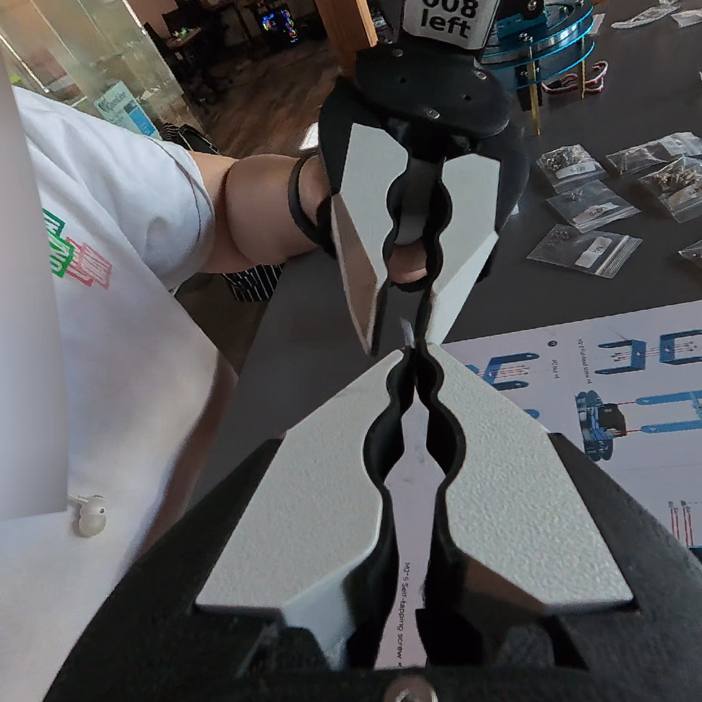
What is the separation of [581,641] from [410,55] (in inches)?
9.58

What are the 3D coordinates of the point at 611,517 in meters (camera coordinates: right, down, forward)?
(0.044, 0.029, 0.069)

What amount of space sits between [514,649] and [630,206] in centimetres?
33.3

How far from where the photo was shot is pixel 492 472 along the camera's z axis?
8.1 cm

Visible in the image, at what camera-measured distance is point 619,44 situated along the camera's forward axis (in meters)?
0.495

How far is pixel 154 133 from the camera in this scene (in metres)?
3.573

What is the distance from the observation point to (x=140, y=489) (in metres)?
0.294

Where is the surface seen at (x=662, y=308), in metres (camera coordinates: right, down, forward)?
(0.173, -0.022, 0.231)

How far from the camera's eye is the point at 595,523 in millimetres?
68

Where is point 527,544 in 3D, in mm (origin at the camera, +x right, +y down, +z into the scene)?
(28, 31, 67)

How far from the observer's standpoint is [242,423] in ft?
1.014

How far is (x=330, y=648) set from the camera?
0.231ft

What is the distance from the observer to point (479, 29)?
0.694 ft

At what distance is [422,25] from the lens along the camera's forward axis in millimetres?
218
